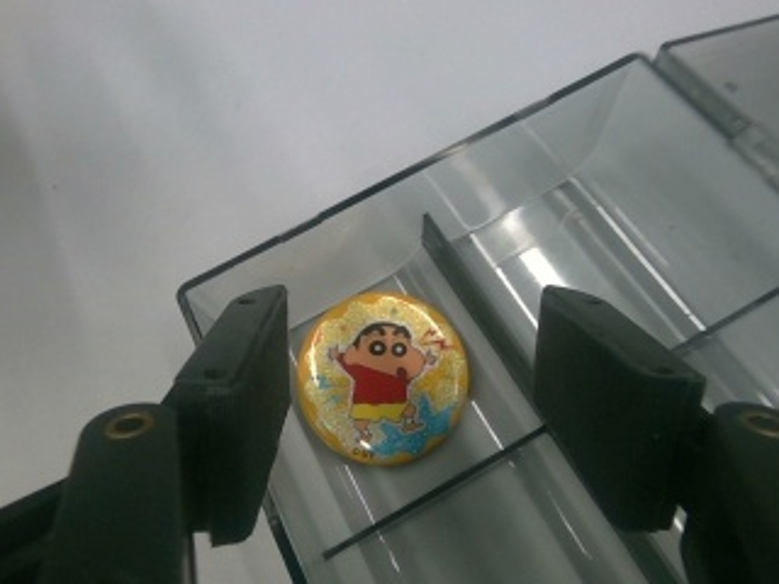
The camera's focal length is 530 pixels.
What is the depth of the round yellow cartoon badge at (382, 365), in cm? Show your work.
Real size ≈ 4.3 cm
Opposite edges: (382, 293), (382, 463)
Size in pixels = 463 − 293 = 170 px
Distance = focal length × real size ÷ size in pixels = 530 × 4.3 ÷ 170 = 13.4 cm
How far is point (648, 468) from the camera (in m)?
0.065
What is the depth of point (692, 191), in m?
0.158
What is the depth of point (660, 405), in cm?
6.3
